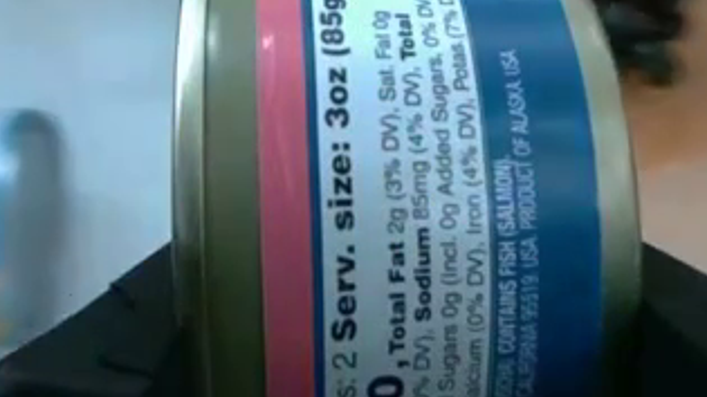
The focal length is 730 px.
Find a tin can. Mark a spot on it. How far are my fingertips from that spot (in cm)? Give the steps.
Where the fingertips would meet: pixel (397, 223), depth ≈ 11.0 cm
Tin can: pixel (409, 247), depth ≈ 6.6 cm
Forward = object depth - fingertip depth = 6.6 - 11.0 = -4.4 cm
Right of the fingertips ≈ -0.3 cm
Down from the fingertips ≈ -0.5 cm
Total distance = √(forward² + right² + down²) = √((-4.4)² + (-0.3)² + (-0.5)²) = 4.4 cm
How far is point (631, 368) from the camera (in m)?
0.074
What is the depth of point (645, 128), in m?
0.350
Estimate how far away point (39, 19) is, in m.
0.327
